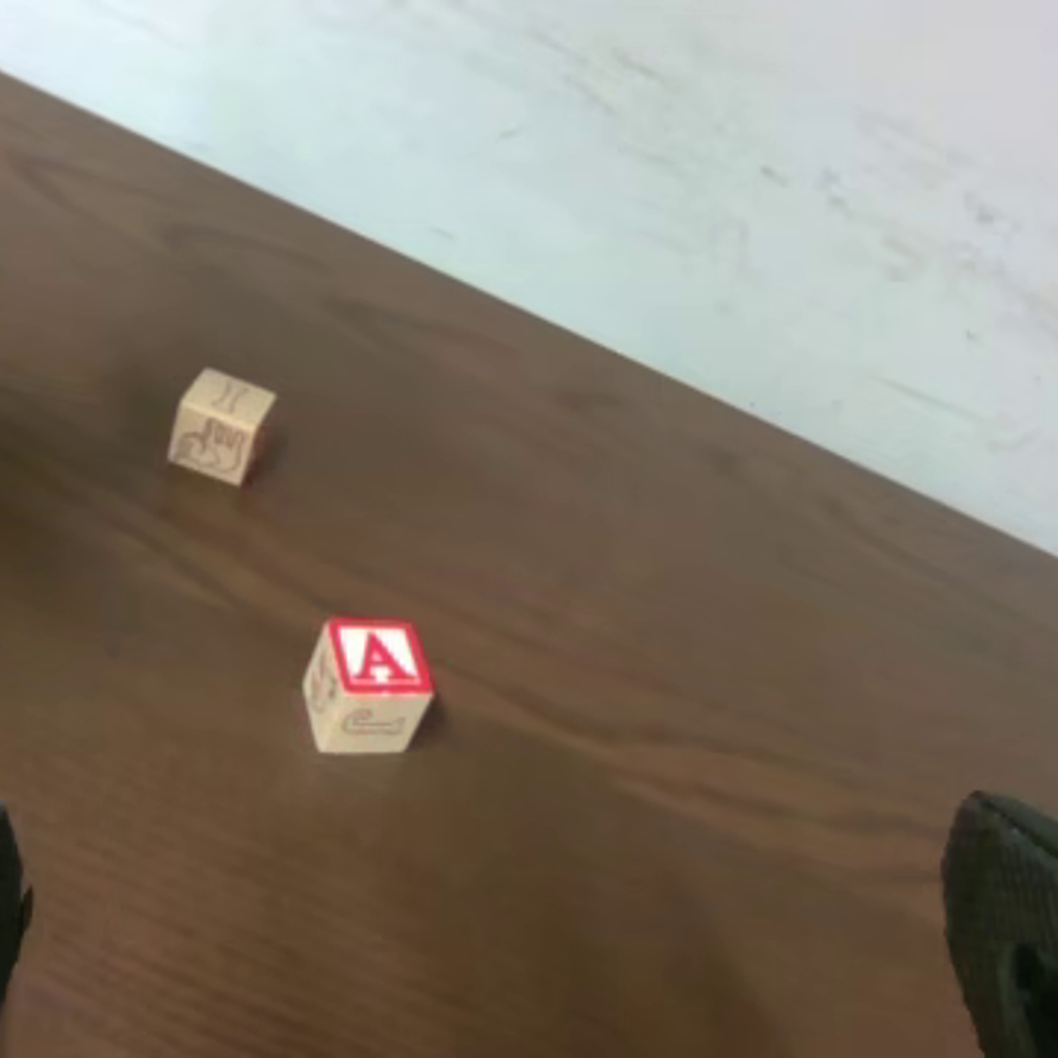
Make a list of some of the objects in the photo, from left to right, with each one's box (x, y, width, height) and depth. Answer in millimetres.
- wooden letter block: [168, 370, 108, 115]; 361 mm
- wooden letter block: [303, 617, 132, 135]; 284 mm

